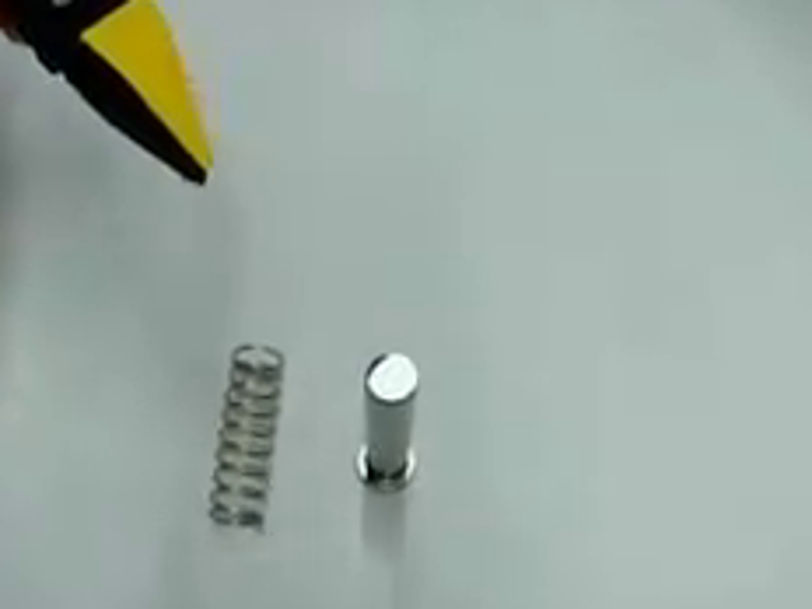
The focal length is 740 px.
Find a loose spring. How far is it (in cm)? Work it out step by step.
Location: (250, 439)
Opposite edges: (234, 530), (260, 346)
Apparent size = √((260 - 234)² + (530 - 346)²) = 186 px
Physical size ≈ 5.6 cm
Distance from the camera = focal length · physical size / apparent size = 740 · 5.6 / 186 = 22.3 cm
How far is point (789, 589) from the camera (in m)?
0.206
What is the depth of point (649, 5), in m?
0.329
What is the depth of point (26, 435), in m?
0.213
